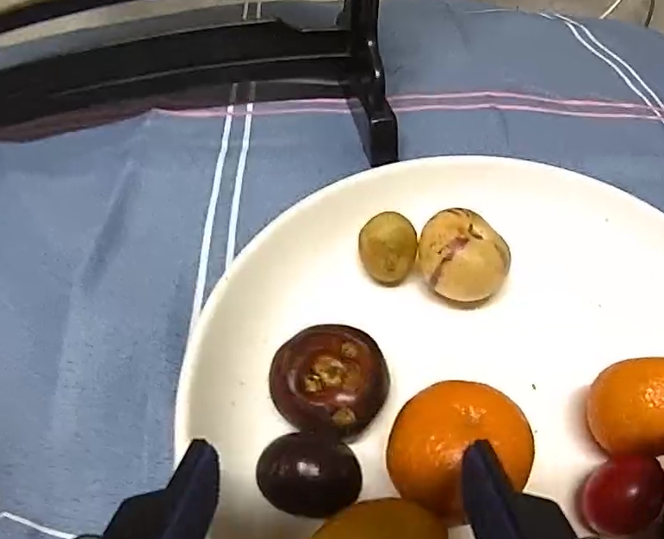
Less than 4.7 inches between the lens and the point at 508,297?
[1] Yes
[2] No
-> [2]
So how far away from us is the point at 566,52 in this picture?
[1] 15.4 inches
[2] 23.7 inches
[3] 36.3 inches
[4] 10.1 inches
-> [1]
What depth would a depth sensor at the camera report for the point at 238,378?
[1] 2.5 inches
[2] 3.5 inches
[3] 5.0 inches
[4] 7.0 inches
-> [4]
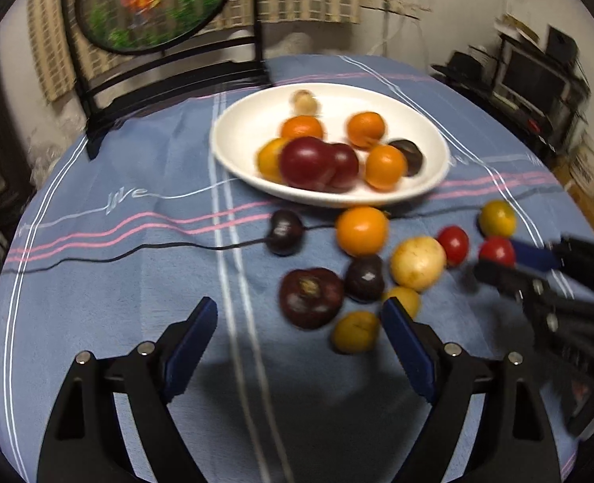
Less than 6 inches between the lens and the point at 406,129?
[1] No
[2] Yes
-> [1]
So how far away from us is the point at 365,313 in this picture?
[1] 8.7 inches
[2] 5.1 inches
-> [2]
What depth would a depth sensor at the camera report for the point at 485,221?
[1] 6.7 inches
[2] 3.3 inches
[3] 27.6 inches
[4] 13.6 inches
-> [1]
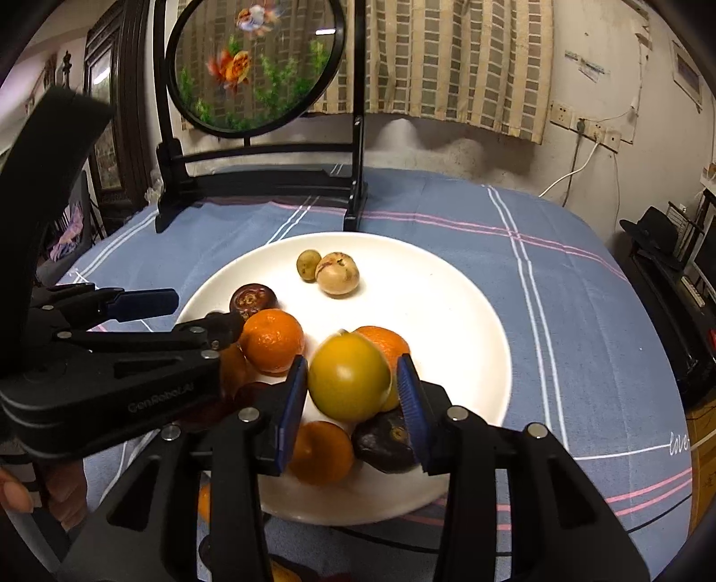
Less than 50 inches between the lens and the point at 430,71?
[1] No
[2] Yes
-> [2]
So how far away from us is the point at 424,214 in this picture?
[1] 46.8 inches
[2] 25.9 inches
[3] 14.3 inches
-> [3]
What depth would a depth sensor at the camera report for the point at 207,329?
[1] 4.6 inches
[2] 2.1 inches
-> [1]
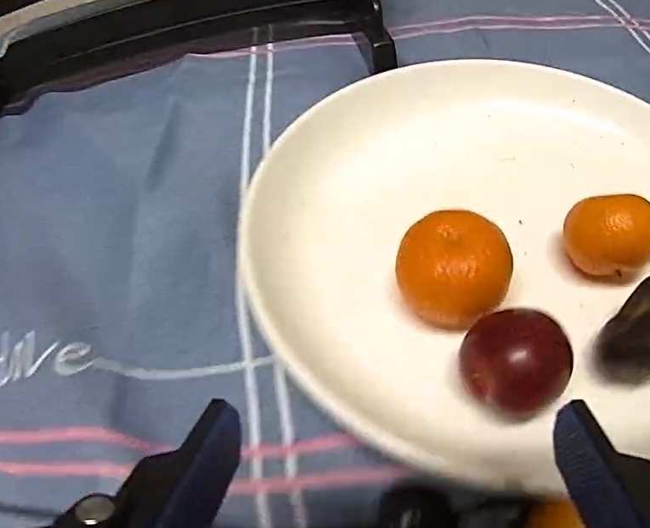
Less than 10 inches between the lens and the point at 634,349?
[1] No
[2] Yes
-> [2]
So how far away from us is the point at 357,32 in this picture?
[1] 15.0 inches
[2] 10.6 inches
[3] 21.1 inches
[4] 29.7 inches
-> [1]
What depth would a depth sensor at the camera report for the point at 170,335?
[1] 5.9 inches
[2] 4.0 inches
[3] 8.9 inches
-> [3]
